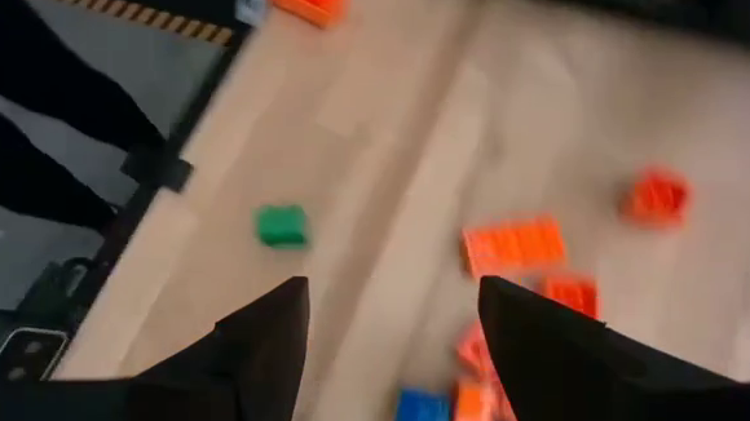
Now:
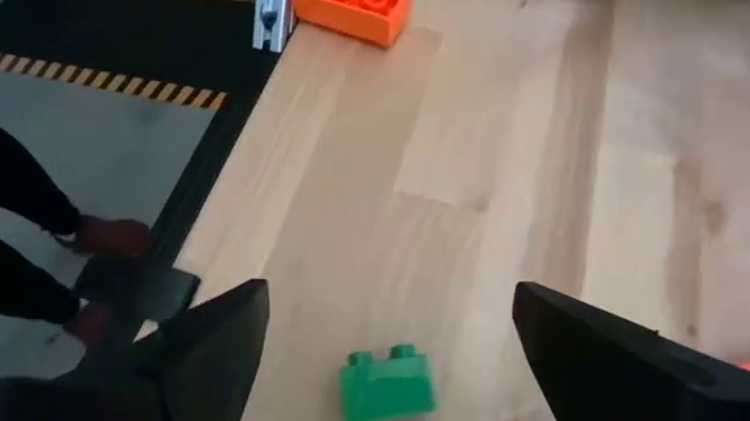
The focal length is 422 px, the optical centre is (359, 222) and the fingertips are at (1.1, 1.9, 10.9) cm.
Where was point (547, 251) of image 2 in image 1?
[394, 172]
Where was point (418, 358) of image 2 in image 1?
[304, 216]
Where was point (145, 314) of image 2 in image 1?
[161, 183]
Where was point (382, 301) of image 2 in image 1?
[295, 185]
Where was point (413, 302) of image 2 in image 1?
[310, 185]
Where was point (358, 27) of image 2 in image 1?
[309, 14]
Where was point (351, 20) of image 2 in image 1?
[304, 8]
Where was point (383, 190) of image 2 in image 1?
[308, 121]
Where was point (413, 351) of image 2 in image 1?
[302, 211]
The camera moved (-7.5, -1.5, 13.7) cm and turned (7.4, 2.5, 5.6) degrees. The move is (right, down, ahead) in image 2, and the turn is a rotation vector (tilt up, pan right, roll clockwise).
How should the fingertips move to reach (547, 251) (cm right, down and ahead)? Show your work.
In image 1: (394, 172)
Lens distortion: small
With the camera's turn undone = (394, 172) rotated by (-7.4, -2.5, -5.6) degrees = (373, 224)
Disparity in x = 373 - 547 = -174 px
Pixels from centre = 373 - 359 = 14 px
Depth = (focal length × move right - pixels from centre × move ahead) / disparity = (422 × (-7.5) - 14 × 13.7) / (-174) = (-3165 - 191.8) / (-174) = -3356.8 / (-174) = 19.3 cm
Right of the camera = (x - centre x) × depth / focal length = (547 - 359) × 19.3 / 422 = 8.6 cm
Down from the camera = (y - centre y) × depth / focal length = (251 - 222) × 19.3 / 422 = 1.3 cm
Offset = (right, down, depth) - fingertips = (8.6, 1.3, 19.3) - (1.1, 1.9, 10.9) = (7.5, -0.6, 8.4) cm
Between the fingers? no
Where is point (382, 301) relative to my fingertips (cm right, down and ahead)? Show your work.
In image 1: (295, 185)
Lens distortion: small
With the camera's turn undone = (295, 185) rotated by (-7.4, -2.5, -5.6) degrees = (276, 247)
Disparity in x = 276 - 382 = -106 px
Pixels from centre = 276 - 359 = -83 px
Depth = (focal length × move right - pixels from centre × move ahead) / disparity = (422 × (-7.5) - (-83) × 13.7) / (-106) = (-3165 - (-1137.1)) / (-106) = -2027.9 / (-106) = 19.1 cm
Right of the camera = (x - centre x) × depth / focal length = (382 - 359) × 19.1 / 422 = 1.0 cm
Down from the camera = (y - centre y) × depth / focal length = (301 - 222) × 19.1 / 422 = 3.6 cm
Offset = (right, down, depth) - fingertips = (1.0, 3.6, 19.1) - (1.1, 1.9, 10.9) = (-0.1, 1.7, 8.2) cm
Between the fingers? no
